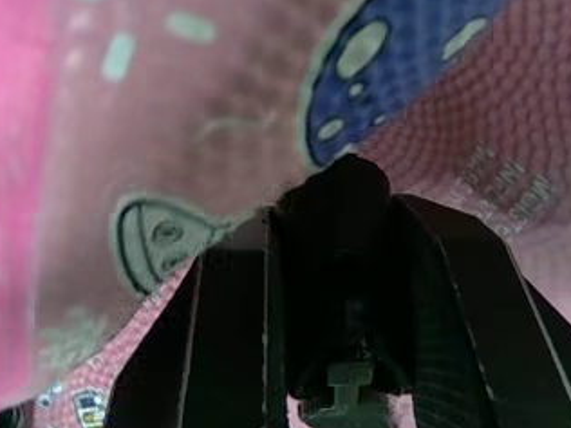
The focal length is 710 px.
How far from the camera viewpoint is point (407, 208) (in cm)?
8.8

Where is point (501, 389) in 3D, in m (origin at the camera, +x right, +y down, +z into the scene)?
(0.019, 0.015, 0.063)

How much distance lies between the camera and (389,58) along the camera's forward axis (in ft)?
0.199

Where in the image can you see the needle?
[336, 277]

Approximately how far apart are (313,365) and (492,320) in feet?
0.086

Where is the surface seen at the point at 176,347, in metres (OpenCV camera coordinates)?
(-0.010, 0.013, 0.067)

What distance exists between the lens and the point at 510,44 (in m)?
0.088

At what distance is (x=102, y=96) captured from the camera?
5.4 cm

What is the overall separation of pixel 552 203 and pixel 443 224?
0.090 feet

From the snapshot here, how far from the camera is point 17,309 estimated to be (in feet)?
0.197

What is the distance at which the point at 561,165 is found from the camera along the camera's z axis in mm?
96

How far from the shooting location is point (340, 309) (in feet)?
0.281

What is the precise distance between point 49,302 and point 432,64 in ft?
0.130

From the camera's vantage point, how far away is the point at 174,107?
5.6 centimetres

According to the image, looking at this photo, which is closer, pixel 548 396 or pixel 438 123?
pixel 548 396

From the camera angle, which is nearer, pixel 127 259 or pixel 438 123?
pixel 127 259

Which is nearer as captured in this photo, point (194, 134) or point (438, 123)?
point (194, 134)

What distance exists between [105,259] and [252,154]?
0.051 feet
